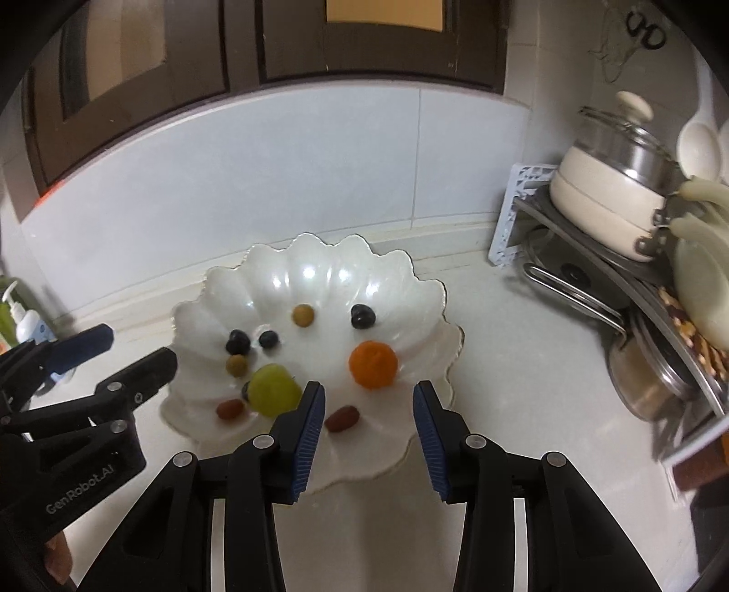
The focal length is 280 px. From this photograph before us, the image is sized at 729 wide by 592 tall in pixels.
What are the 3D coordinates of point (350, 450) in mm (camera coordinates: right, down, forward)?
(-15, 111, 208)

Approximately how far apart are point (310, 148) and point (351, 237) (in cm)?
11.8

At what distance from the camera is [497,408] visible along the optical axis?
25.2cm

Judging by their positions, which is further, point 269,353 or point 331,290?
point 331,290

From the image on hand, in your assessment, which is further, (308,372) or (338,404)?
(308,372)

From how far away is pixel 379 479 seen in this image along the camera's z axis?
21.0 cm

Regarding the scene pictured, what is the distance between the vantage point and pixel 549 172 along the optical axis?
29.6 centimetres

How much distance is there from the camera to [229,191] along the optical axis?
272 mm

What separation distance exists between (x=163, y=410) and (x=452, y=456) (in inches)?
8.59

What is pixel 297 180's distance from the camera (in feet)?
0.957

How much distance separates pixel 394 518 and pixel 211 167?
386 mm

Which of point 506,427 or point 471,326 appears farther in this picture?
point 471,326

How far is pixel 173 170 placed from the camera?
0.741ft

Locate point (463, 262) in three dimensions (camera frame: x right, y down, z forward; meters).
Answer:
(0.146, -0.080, 0.415)

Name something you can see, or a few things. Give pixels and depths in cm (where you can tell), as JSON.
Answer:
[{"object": "cream pot", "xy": [606, 181]}, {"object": "rack", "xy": [592, 254], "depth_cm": 22.5}, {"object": "white tiled wall", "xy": [318, 173], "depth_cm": 29.4}, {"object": "pale counter", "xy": [523, 364], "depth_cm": 28.6}]

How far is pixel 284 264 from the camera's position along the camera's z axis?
33.1 cm

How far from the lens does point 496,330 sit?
0.321 m

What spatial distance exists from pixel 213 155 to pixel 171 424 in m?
0.266
